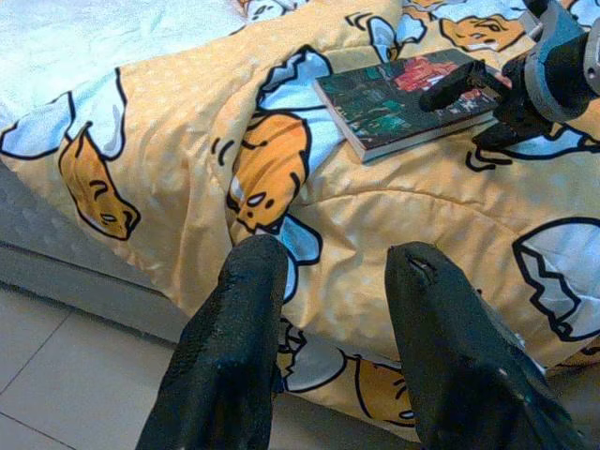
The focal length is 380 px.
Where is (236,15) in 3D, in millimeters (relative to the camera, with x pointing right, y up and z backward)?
(-134, 412, -743)

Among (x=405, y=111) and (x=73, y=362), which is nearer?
(x=405, y=111)

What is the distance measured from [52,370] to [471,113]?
1.023 meters

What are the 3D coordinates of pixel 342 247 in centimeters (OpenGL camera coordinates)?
(4.1, -2.4, -42.1)

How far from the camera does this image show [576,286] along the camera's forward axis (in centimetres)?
36.1

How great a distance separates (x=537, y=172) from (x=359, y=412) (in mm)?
438

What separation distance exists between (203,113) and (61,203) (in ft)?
0.914

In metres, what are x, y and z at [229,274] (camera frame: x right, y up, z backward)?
(-0.015, -0.010, -0.076)

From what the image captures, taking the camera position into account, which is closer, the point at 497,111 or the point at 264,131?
the point at 497,111

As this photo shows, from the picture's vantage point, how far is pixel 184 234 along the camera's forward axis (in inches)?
18.93

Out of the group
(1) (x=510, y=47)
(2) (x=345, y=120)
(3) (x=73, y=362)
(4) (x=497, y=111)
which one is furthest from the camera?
(3) (x=73, y=362)

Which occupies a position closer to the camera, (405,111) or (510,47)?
(405,111)

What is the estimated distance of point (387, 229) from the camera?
40.5cm

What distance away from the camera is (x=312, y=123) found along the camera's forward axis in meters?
0.435

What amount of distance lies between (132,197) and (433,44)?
1.564ft

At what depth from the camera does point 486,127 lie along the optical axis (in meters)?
0.425

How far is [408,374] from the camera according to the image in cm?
8.4

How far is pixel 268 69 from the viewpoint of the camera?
0.464m

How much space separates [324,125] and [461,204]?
0.564ft

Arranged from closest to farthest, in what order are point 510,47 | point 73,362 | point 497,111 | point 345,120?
point 497,111, point 345,120, point 510,47, point 73,362

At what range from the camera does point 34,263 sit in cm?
86.3

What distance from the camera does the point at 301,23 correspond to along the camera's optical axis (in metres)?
0.530

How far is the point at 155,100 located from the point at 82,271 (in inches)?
18.57
